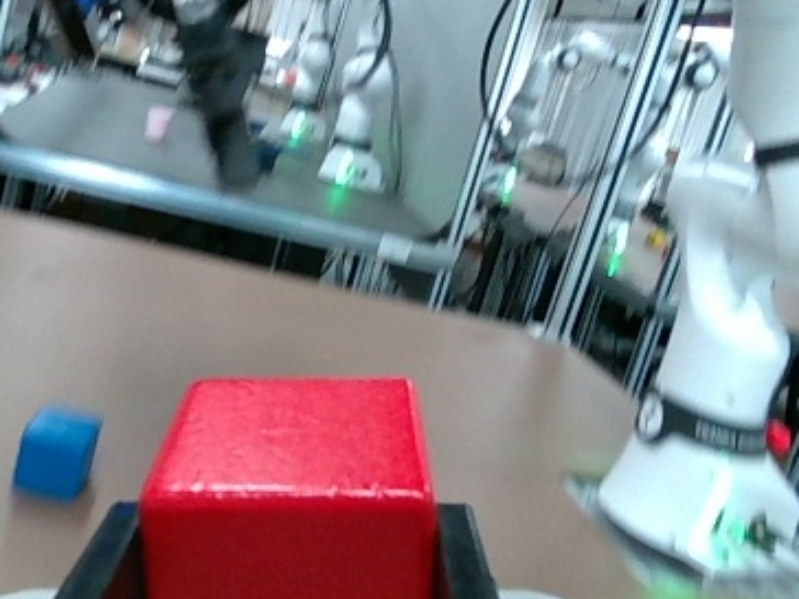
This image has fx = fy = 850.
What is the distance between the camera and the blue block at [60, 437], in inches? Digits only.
25.5
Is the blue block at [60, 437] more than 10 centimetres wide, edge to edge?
No.
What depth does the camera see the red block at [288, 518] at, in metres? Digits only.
0.138
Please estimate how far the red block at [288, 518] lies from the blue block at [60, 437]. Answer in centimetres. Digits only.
56.3
